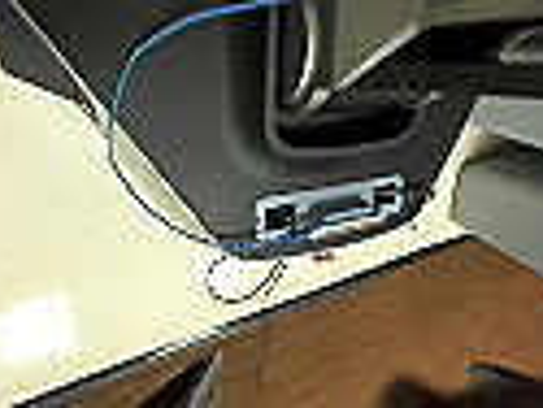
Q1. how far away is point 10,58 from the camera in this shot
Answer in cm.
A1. Maybe 37.9 cm.

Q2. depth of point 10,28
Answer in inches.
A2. Point 10,28 sits about 12.8 in away.

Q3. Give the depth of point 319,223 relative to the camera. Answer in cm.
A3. 46.1 cm, roughly.

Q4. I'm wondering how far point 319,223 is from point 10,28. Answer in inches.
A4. Best guess: 13.6 in.

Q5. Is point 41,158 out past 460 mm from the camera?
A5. yes

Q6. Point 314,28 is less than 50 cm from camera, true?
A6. yes

